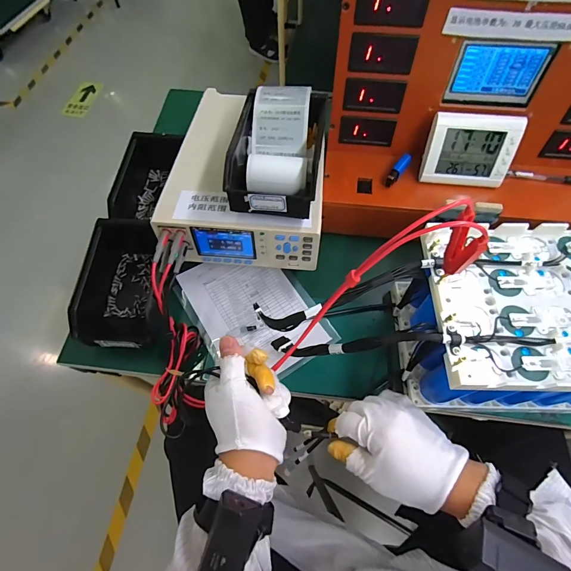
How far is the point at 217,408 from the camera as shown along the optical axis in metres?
0.323

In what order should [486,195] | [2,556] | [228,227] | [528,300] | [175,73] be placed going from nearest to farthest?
[528,300] → [228,227] → [486,195] → [2,556] → [175,73]

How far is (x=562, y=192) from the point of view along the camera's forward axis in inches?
19.15

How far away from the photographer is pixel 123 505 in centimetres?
102.8

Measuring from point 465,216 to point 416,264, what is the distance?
89mm

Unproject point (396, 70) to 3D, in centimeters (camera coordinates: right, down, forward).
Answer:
(14.0, -27.2, 43.0)

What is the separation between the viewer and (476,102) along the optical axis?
1.489ft

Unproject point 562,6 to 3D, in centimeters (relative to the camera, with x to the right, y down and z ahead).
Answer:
(29.5, -29.7, 36.3)

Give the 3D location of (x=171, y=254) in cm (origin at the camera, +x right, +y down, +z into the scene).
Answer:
(-14.2, -3.8, 42.5)

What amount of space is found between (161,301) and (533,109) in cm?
54.3

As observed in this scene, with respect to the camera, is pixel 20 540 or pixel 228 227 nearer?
pixel 228 227

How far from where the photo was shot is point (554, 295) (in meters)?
0.349

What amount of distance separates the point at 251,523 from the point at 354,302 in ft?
1.078

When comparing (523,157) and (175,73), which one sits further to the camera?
(175,73)

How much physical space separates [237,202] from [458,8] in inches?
12.68

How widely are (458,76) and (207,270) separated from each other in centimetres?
43.1

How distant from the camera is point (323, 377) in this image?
1.545ft

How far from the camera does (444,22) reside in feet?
1.262

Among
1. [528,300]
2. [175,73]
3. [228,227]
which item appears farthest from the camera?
[175,73]

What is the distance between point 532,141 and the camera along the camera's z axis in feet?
1.565

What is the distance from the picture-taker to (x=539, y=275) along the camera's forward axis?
1.177ft

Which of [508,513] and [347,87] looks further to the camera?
[347,87]

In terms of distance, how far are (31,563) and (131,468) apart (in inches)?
32.29
